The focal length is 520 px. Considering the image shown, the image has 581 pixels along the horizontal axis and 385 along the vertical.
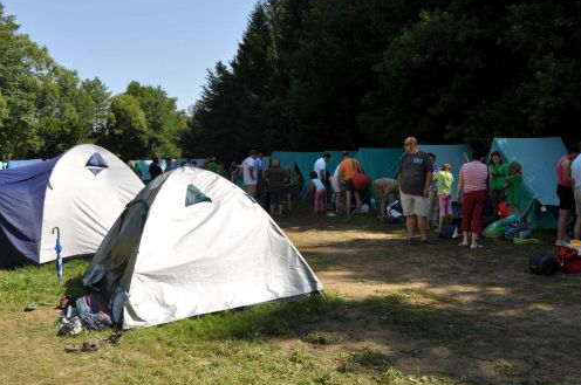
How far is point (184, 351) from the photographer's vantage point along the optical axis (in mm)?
4891

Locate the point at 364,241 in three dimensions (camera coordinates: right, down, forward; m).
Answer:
(1.56, 1.03, 10.88)

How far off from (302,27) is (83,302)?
31277mm

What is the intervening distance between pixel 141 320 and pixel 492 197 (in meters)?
8.83

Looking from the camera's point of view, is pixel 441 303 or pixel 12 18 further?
pixel 12 18

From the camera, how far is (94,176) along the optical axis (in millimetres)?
9683

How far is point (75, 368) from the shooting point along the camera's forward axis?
4.65m

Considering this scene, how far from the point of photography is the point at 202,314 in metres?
5.82

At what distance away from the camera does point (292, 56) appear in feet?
95.5

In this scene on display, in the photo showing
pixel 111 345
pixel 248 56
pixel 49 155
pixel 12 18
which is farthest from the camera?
pixel 49 155

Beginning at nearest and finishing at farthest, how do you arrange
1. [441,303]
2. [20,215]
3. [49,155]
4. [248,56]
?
[441,303] < [20,215] < [248,56] < [49,155]

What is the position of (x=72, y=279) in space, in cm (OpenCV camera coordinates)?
(-322, 128, 790)

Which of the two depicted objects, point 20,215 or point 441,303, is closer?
point 441,303

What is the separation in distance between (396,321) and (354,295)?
3.87ft

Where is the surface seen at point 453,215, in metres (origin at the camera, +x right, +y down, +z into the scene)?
(4.04, 0.58, 12.75)

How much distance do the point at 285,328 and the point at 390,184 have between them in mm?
9108

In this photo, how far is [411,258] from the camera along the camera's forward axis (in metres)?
8.98

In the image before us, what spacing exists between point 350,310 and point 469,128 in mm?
10232

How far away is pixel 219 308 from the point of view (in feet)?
19.3

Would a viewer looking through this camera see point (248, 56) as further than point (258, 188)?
Yes

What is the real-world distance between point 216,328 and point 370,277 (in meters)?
2.99

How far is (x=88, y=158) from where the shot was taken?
9754 millimetres

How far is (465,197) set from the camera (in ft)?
30.6
